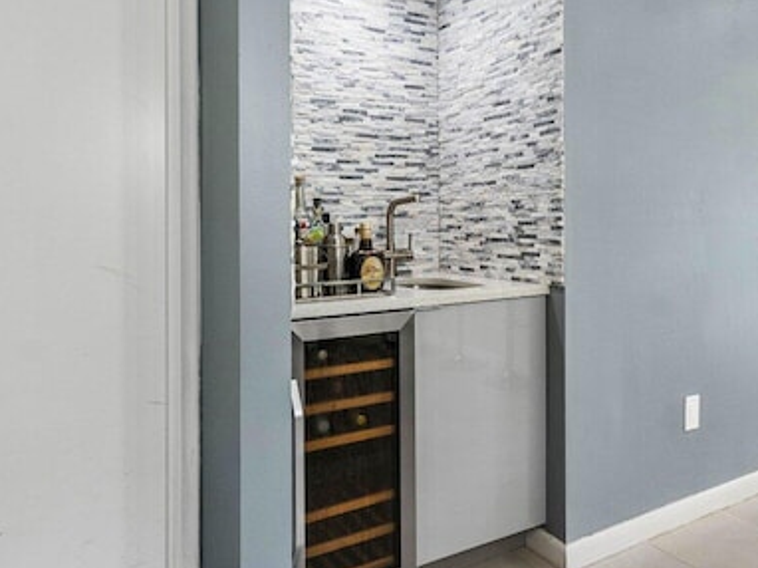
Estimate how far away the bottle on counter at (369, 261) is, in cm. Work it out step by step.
Endpoints: (360, 223), (374, 292)
Physical size ~ 22.8 cm
Size in the image = sqrt((374 - 360)**2 + (292 - 223)**2) = 70 px
Focal length ~ 660 px
Depth = focal length * physical size / size in the image = 660 * 22.8 / 70 = 215.0 cm
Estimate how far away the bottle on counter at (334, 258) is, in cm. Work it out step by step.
Endpoints: (329, 213), (329, 294)
Physical size ~ 26.5 cm
Size in the image = 294 - 213 = 81 px
Depth = focal length * physical size / size in the image = 660 * 26.5 / 81 = 215.9 cm
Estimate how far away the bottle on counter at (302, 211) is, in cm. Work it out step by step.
Endpoints: (296, 174), (301, 239)
Physical size ~ 22.9 cm
Size in the image = sqrt((301 - 296)**2 + (239 - 174)**2) = 65 px
Depth = focal length * physical size / size in the image = 660 * 22.9 / 65 = 232.5 cm
